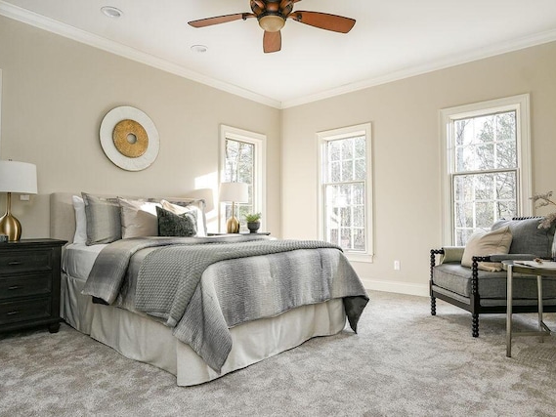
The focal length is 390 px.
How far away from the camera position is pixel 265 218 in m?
5.90

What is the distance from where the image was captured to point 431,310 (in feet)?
12.4

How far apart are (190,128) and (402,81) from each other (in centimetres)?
277

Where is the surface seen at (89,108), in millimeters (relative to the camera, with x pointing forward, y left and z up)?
(3919, 1921, 1015)

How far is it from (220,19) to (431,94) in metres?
2.90

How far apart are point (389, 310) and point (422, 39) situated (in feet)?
9.33

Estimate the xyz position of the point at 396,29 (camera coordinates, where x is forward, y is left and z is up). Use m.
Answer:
(3.89, -1.18, 1.78)

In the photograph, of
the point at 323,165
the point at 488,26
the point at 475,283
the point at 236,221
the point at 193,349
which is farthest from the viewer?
the point at 323,165

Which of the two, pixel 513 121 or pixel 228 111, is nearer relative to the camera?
pixel 513 121

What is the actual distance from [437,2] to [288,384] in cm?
332

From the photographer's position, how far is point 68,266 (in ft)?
11.0

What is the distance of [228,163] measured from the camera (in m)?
5.52

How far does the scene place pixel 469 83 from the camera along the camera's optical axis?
450 cm

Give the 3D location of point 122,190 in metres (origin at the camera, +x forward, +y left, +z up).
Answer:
(4.17, 1.68, 0.19)

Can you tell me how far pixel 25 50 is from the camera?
3482mm

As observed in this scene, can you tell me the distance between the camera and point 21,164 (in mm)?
3049

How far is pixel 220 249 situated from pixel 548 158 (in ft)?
11.7

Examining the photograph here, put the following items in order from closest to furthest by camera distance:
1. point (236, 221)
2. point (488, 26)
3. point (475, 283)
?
point (475, 283)
point (488, 26)
point (236, 221)

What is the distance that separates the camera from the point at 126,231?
138 inches

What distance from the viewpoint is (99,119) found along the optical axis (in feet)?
13.1

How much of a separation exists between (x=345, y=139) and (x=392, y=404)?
13.8 feet

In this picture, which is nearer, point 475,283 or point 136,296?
point 136,296

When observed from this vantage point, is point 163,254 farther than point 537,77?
No
